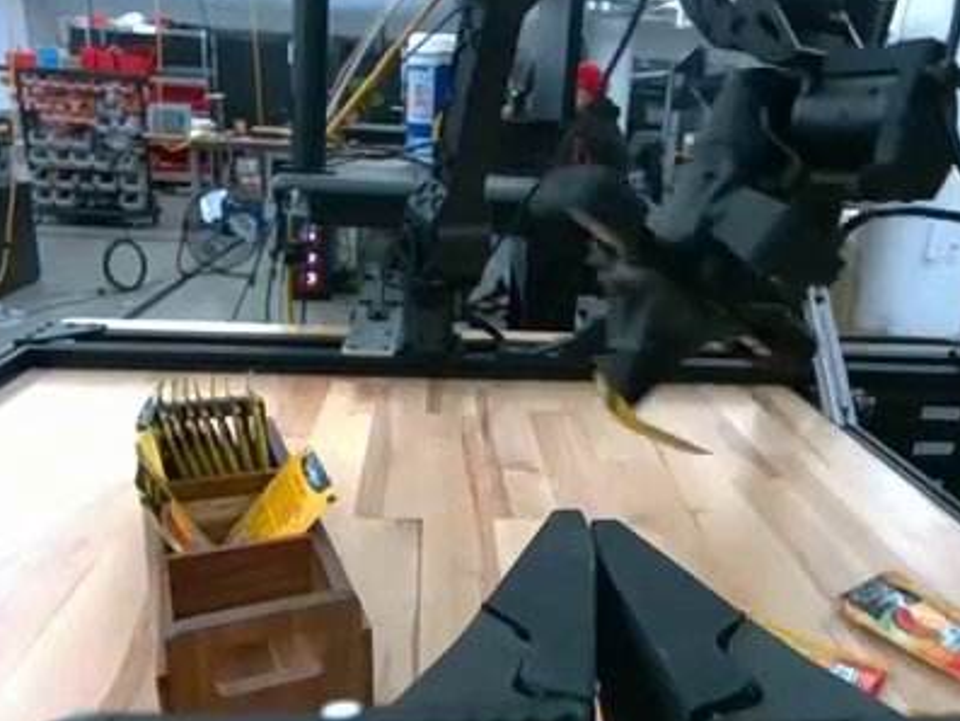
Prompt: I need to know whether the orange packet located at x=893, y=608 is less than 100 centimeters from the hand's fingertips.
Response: Yes

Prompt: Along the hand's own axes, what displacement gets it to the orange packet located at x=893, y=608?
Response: Right: 21.7 centimeters / down: 22.4 centimeters / forward: 31.9 centimeters

